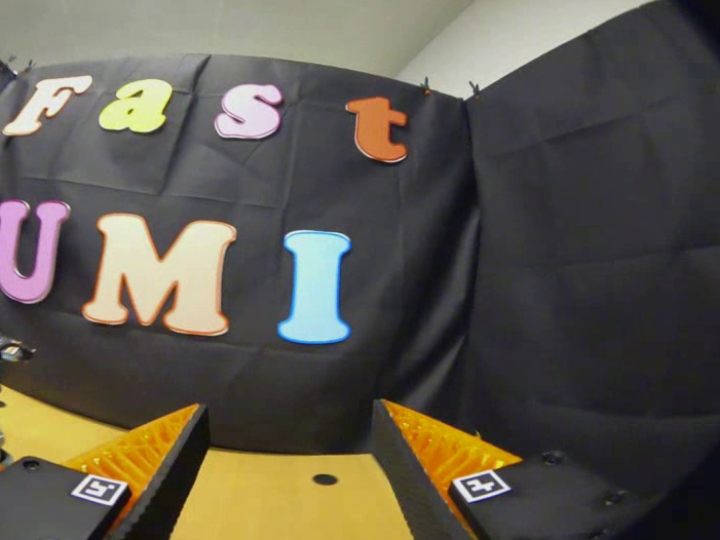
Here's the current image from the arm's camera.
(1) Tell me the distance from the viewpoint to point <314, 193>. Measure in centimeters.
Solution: About 81.6 cm
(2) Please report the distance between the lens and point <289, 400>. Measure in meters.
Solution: About 0.707 m
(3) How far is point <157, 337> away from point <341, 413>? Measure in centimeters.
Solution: About 49.0 cm
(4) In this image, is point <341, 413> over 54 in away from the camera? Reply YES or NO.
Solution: NO
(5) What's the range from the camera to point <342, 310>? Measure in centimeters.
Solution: About 78.4 cm
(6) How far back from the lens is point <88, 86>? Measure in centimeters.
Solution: About 61.6 cm
